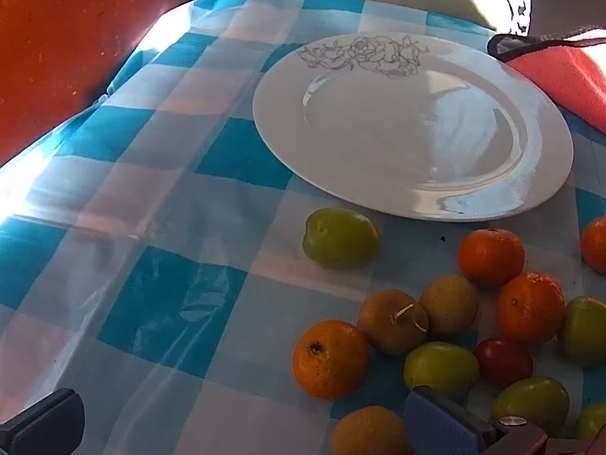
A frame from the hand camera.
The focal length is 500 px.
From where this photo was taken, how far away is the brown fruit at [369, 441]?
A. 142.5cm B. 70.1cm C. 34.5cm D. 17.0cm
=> D
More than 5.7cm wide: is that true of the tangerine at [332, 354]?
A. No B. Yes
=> A
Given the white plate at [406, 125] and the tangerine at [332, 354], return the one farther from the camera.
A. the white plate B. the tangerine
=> A
